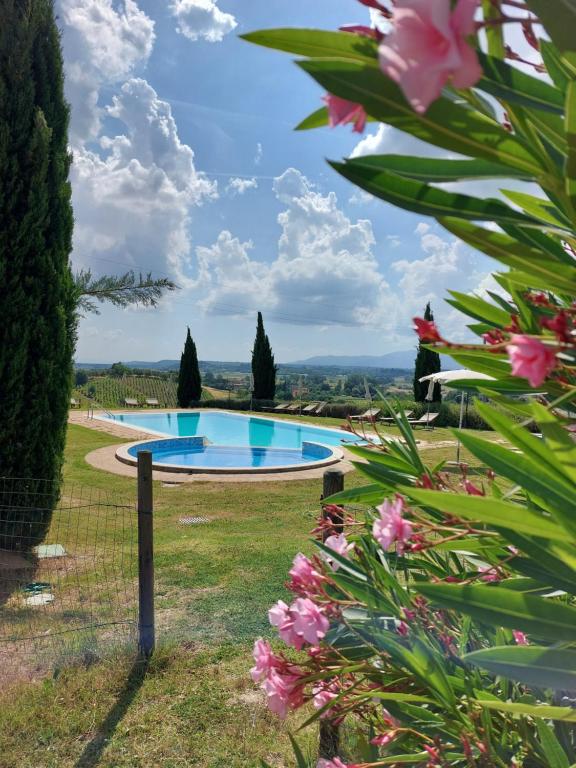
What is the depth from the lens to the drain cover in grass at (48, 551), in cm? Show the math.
Edge pixels: (35, 552), (65, 550)
Actual span across the line of sight: about 29.7 cm
Apparent span = sqrt((65 - 35)^2 + (552 - 550)^2) = 30 px
Focal length: about 540 px
Depth = focal length * actual span / apparent span = 540 * 29.7 / 30 = 534.6 cm
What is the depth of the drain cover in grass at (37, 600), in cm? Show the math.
Edge pixels: (24, 601), (54, 597)
Actual span across the line of sight: about 23.7 cm
Apparent span = sqrt((54 - 24)^2 + (601 - 597)^2) = 30 px
Depth = focal length * actual span / apparent span = 540 * 23.7 / 30 = 426.6 cm
